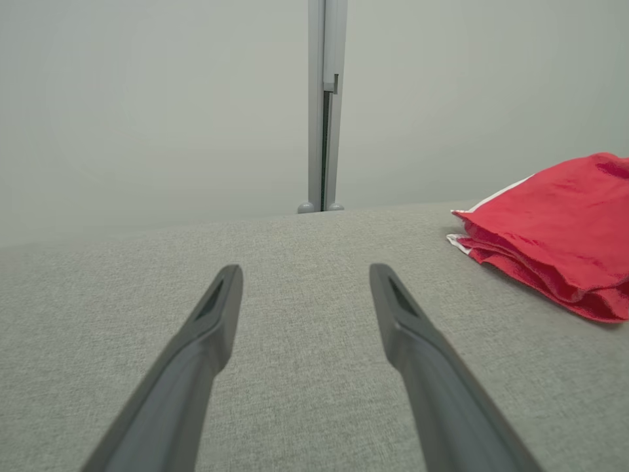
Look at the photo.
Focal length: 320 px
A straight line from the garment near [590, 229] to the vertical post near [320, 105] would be 0.519 metres long.
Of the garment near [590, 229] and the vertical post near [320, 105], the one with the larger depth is the vertical post.
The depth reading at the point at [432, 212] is 0.409 metres.
